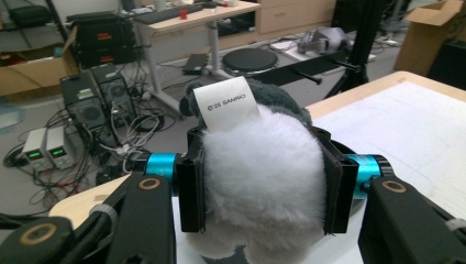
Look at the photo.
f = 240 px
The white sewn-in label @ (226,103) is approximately 0.021 m in width.
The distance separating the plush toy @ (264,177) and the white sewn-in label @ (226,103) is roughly 0.032 m.
